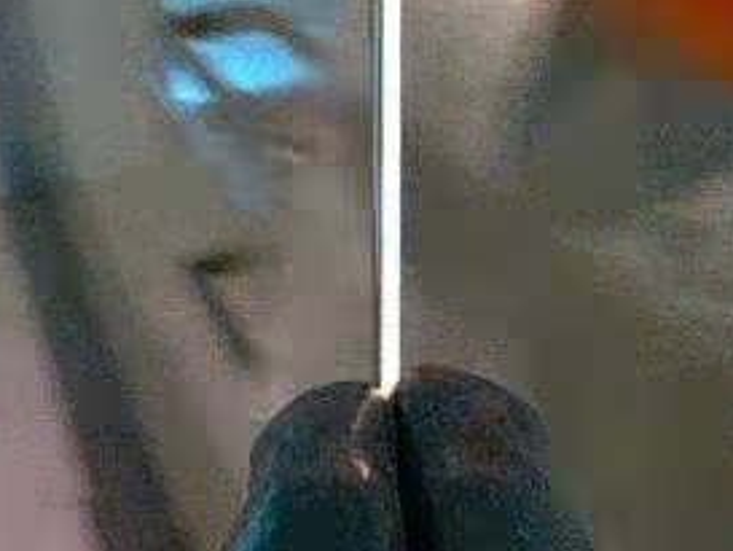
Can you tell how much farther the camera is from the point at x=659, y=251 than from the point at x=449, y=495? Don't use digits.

ninety-five millimetres

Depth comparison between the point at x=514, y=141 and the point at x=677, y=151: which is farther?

the point at x=514, y=141

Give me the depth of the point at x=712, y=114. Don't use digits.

one hundred sixty-two millimetres

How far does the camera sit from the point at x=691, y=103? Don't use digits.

one hundred sixty-five millimetres

